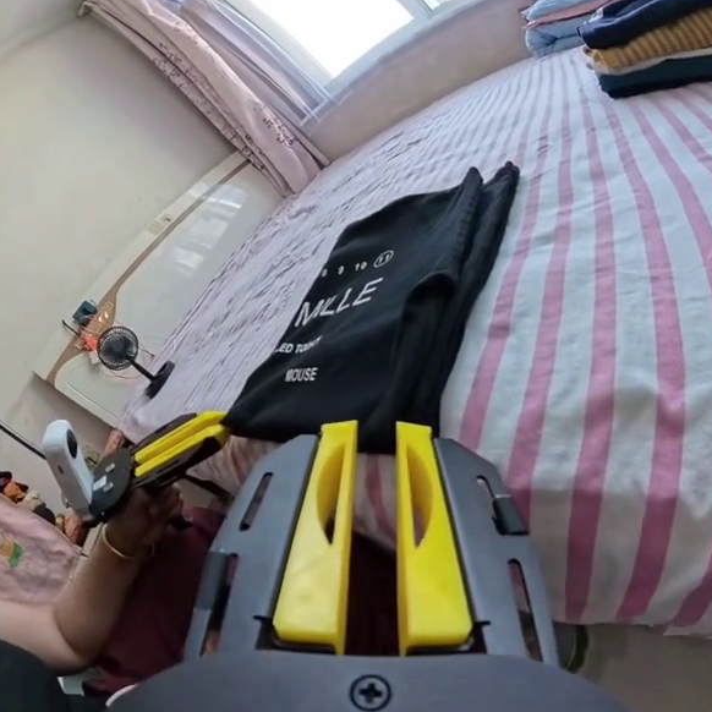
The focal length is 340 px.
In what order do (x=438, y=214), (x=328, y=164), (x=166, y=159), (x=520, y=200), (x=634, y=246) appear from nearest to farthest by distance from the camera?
(x=634, y=246)
(x=520, y=200)
(x=438, y=214)
(x=166, y=159)
(x=328, y=164)

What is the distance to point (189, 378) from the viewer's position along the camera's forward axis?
1.40m

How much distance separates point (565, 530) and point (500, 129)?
1.07m

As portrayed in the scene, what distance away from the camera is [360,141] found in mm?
3030

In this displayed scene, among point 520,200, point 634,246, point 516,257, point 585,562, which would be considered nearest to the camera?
point 585,562

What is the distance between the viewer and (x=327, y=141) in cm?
315.2

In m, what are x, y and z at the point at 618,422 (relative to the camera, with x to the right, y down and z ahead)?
(0.185, 0.038, 0.197)

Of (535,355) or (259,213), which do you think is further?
(259,213)

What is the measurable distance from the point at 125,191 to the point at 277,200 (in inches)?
59.05

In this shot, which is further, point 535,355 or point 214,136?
point 214,136

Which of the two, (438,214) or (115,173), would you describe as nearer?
(438,214)

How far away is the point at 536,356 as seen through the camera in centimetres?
28.2

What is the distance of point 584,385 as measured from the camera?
229 mm

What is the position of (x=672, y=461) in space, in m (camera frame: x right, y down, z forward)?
(0.206, 0.057, 0.158)

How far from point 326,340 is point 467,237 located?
246 mm

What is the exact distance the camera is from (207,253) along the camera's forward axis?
2927 mm

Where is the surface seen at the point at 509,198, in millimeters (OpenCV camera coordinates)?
(238, -261, 500)

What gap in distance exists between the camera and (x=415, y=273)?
0.50 m

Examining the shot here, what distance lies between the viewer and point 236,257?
2.86m

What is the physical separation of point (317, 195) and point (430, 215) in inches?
79.29

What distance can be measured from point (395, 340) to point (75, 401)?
2.70 m

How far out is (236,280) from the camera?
2.18 m

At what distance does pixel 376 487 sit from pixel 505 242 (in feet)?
1.18
